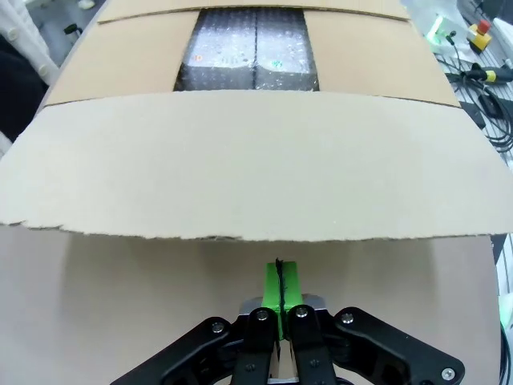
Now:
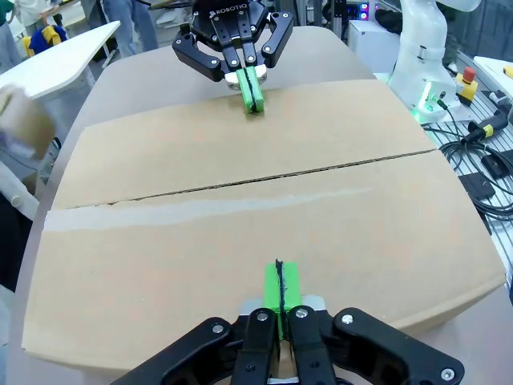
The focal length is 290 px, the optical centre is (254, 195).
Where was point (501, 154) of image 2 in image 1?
[499, 100]
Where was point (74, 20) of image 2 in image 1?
out of view
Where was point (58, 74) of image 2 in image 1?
out of view
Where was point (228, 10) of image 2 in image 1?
out of view
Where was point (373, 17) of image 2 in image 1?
out of view
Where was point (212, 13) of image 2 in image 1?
out of view
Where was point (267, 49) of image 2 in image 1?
out of view
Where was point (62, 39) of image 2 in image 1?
out of view
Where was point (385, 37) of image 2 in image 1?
out of view
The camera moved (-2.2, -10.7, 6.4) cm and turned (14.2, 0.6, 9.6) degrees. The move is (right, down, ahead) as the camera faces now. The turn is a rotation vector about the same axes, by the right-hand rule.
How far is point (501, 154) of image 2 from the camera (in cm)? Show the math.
Same point in image 1: (499, 100)
Lens distortion: too large to triangulate
Depth by eye ≈ 50.9 cm
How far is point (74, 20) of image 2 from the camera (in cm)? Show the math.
Same point in image 1: out of view, so can't triangulate
Depth by eye ≈ 244.9 cm
